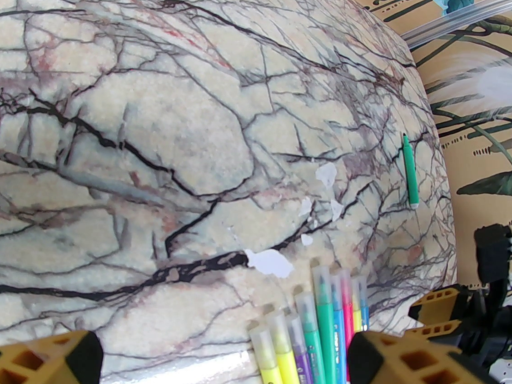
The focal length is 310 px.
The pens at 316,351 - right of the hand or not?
yes
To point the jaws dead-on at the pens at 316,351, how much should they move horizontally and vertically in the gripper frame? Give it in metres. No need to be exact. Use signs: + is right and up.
(0.09, -0.14)
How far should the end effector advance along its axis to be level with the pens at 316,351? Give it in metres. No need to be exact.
0.08
